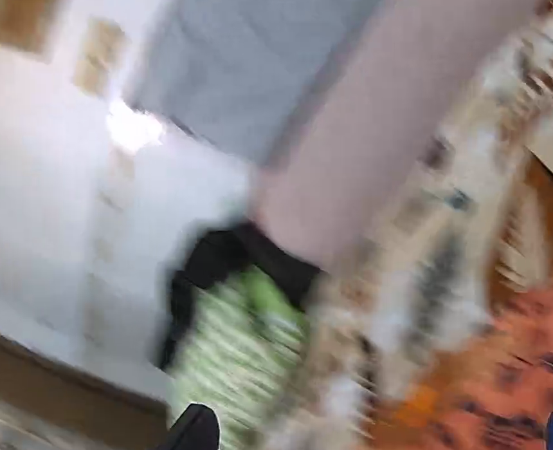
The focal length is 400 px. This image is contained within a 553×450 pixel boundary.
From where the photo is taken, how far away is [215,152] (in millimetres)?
913

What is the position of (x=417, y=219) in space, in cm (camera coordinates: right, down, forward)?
(18.8, -1.0, 51.2)

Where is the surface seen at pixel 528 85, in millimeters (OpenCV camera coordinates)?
(291, -186, 393)

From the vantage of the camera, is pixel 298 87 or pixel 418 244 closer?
pixel 418 244

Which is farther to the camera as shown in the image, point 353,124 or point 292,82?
point 292,82

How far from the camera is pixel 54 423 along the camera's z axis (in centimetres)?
107.2

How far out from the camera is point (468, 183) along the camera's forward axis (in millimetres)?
434

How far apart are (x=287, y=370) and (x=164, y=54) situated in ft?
2.06

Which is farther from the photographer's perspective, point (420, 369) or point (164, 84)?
point (164, 84)

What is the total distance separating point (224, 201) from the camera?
98.0cm

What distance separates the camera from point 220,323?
27.18 inches

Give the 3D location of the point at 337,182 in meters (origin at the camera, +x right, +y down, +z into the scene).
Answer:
(0.093, -0.067, 0.612)

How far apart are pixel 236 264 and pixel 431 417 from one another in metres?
0.51

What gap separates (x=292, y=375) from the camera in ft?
2.13

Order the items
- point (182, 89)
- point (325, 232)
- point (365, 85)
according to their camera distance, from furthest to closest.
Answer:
1. point (182, 89)
2. point (325, 232)
3. point (365, 85)

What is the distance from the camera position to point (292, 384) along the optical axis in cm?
65.7

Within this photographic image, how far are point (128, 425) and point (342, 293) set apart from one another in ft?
3.38

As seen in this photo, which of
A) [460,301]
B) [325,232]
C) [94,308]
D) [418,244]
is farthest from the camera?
[94,308]

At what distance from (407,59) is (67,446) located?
1.39 m

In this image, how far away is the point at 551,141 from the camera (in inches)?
12.73

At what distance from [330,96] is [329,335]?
1.274 feet

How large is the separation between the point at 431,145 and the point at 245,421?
22.38 inches

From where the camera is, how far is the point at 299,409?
56.8 centimetres
